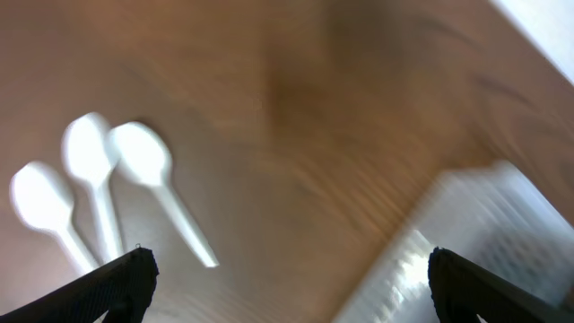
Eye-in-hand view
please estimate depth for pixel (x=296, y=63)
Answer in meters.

0.324 meters

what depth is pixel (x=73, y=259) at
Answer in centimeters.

28.1 centimeters

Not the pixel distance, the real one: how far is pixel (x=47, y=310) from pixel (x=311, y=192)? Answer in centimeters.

28.6 centimeters

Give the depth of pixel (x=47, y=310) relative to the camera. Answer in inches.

2.2 inches

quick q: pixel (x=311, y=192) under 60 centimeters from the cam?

yes

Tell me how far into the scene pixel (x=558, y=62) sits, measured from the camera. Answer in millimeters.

397 millimeters

